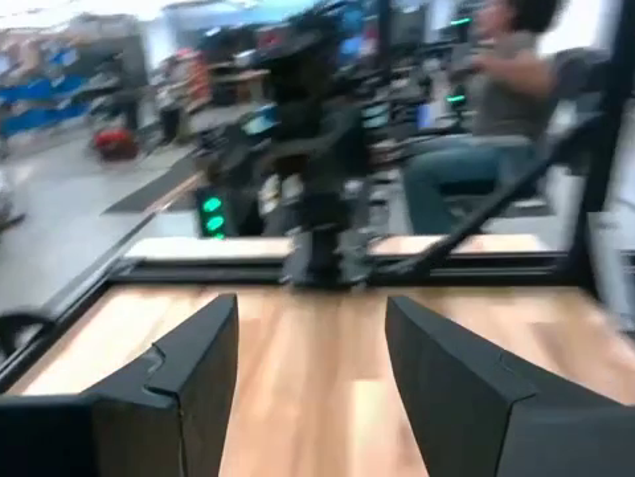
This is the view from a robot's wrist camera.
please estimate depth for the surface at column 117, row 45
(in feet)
15.3
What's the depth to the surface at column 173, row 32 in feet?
15.3
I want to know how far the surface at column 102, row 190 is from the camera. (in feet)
13.5
